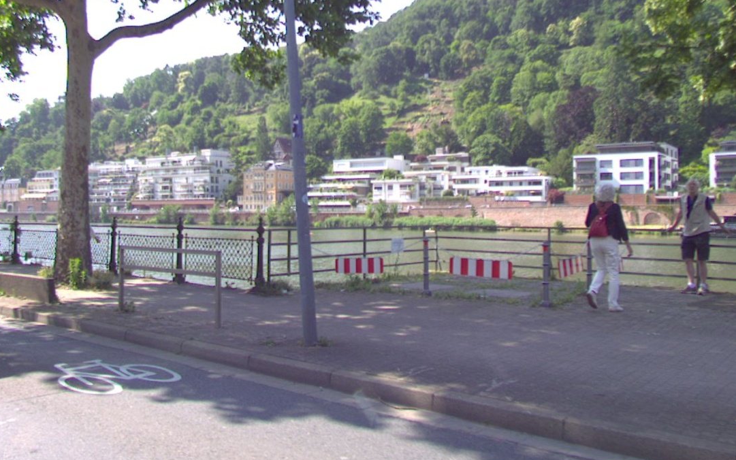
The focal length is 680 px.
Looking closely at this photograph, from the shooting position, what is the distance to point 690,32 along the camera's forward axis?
11.8 m

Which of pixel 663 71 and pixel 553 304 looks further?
pixel 663 71

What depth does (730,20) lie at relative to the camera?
12228mm

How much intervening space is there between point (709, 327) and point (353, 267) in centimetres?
524

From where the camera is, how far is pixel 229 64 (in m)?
15.4

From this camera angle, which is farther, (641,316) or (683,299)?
(683,299)

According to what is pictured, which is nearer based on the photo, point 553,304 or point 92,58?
point 553,304

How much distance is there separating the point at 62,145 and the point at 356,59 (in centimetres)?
625

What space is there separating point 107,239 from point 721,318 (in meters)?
12.0

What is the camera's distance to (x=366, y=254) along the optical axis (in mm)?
13585

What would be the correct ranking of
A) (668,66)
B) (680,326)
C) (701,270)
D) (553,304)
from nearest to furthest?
(680,326) → (553,304) → (668,66) → (701,270)

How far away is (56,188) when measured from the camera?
11905mm

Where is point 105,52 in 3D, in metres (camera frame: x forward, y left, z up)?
(12.47, 5.03, 3.30)

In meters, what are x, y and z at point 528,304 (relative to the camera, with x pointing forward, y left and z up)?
(10.04, -2.26, -1.03)

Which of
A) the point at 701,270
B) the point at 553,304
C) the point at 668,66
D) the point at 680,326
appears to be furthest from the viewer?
the point at 701,270

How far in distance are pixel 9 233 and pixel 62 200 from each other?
349 inches

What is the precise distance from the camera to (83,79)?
1192cm

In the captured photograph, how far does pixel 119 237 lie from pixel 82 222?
2724 mm

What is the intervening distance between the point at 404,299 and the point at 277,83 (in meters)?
6.96

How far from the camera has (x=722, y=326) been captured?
8.75 meters

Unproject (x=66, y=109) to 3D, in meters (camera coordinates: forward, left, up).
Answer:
(11.90, 5.53, 2.14)

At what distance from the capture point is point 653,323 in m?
8.90

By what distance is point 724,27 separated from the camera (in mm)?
10947
